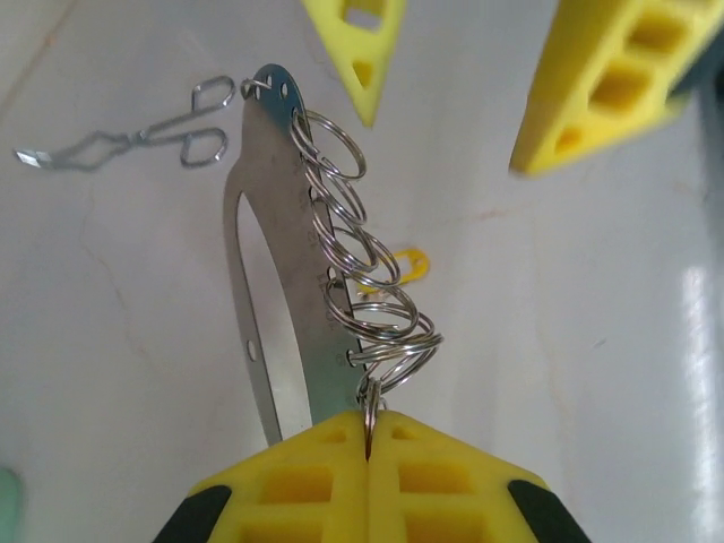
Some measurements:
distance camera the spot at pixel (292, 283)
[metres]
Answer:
0.125 metres
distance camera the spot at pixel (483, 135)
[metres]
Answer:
0.312 metres
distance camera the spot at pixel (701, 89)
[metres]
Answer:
0.277 metres
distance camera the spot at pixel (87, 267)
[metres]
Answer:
0.375 metres
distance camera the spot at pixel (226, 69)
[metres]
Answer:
0.438 metres
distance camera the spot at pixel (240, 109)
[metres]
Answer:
0.405 metres
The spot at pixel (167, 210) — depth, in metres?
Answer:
0.375 metres
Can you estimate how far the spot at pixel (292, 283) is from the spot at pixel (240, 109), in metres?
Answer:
0.331 metres
